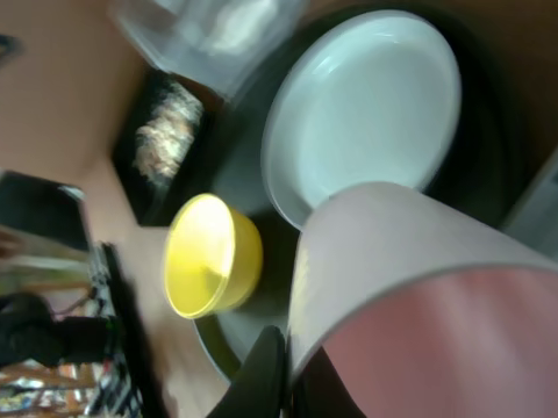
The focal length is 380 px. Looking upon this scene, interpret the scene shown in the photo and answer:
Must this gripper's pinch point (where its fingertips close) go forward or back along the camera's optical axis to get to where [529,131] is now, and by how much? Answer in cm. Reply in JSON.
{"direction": "forward", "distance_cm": 13.1}

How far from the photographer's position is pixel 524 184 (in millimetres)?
215

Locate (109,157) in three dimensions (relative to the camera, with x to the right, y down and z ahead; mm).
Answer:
(-287, -88, 646)

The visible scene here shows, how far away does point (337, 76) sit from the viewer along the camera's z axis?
34.7 centimetres

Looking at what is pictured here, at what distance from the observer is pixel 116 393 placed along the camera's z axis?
18.84 inches

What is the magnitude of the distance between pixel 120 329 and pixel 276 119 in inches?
14.21

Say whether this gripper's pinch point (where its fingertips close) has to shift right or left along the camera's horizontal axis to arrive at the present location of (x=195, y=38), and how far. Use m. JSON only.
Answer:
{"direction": "left", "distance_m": 0.098}

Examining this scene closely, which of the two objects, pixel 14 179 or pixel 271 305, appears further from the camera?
pixel 14 179

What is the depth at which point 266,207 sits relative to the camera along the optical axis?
15.23 inches

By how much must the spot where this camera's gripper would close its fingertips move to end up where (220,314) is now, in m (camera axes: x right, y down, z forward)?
(-0.064, 0.077, 0.307)

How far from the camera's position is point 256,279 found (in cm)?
36.7

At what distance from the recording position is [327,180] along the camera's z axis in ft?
1.091

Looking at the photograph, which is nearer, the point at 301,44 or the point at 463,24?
the point at 463,24

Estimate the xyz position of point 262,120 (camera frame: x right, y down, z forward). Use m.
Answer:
(-0.019, -0.100, 0.425)

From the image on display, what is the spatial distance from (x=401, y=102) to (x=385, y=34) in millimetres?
61

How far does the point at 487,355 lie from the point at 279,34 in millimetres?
403

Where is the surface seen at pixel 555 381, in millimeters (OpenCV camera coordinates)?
(78, 48, 103)

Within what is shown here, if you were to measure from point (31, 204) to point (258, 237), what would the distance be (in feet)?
3.331

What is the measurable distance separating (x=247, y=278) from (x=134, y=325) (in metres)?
0.276

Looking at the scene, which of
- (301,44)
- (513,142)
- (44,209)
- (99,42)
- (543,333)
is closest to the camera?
(543,333)

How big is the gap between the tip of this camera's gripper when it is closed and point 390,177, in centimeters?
21.7

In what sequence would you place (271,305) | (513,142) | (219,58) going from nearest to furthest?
(513,142) → (271,305) → (219,58)

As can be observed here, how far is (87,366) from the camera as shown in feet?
1.666

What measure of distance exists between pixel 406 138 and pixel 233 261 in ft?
0.580

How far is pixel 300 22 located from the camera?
41.9 cm

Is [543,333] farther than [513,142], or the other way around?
[513,142]

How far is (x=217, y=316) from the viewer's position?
0.404m
